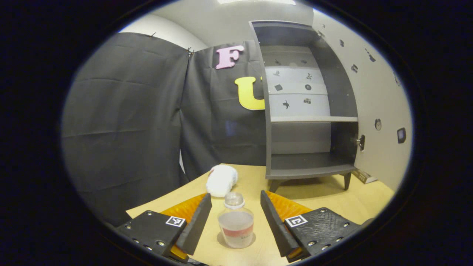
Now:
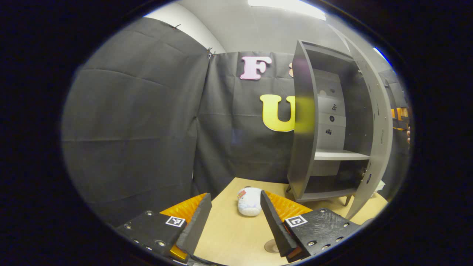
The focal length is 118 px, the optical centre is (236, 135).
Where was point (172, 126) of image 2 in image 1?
[156, 118]
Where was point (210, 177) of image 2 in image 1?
[197, 164]
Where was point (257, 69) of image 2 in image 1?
[231, 58]
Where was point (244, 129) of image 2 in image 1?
[222, 113]
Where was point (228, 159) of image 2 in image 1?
[212, 145]
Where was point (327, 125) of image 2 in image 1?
[304, 94]
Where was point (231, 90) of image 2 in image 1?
[208, 80]
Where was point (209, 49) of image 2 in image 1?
[188, 49]
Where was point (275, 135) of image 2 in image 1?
[254, 115]
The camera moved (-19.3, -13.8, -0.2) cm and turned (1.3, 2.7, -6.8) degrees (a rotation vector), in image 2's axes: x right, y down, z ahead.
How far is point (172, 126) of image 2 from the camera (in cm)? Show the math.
Same point in image 1: (156, 118)
Lens distortion: too large to triangulate
Estimated depth ≈ 75.3 cm
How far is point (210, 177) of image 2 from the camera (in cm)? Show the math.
Same point in image 1: (197, 164)
Lens distortion: too large to triangulate
Estimated depth ≈ 100.0 cm
